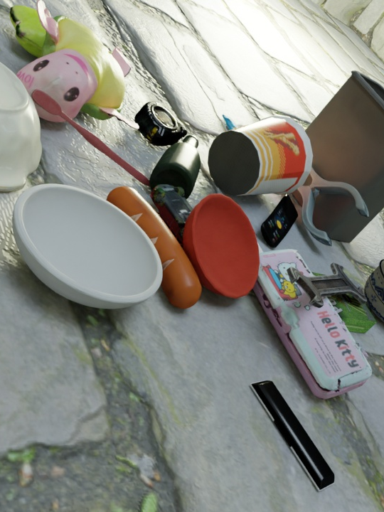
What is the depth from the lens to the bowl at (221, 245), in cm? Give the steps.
Opposite edges: (222, 193), (222, 296)
Physical span across the view: about 11.8 cm
Apparent span = 296 - 193 = 103 px
Focal length: about 650 px
Depth = focal length * physical span / apparent span = 650 * 11.8 / 103 = 74.5 cm
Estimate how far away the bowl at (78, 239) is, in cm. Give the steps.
Opposite edges: (16, 199), (156, 292)
Physical span across the view: about 15.7 cm
Apparent span = sqrt((156 - 16)^2 + (292 - 199)^2) = 168 px
Depth = focal length * physical span / apparent span = 650 * 15.7 / 168 = 60.7 cm
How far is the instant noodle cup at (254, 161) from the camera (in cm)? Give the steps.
Opposite edges: (208, 156), (312, 156)
Physical span across the view: about 15.7 cm
Apparent span = 312 - 208 = 104 px
Depth = focal length * physical span / apparent span = 650 * 15.7 / 104 = 98.1 cm
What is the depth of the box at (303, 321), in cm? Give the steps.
Opposite edges: (265, 251), (348, 390)
Physical span across the view: about 19.2 cm
Apparent span = sqrt((348 - 265)^2 + (390 - 251)^2) = 162 px
Depth = focal length * physical span / apparent span = 650 * 19.2 / 162 = 77.0 cm
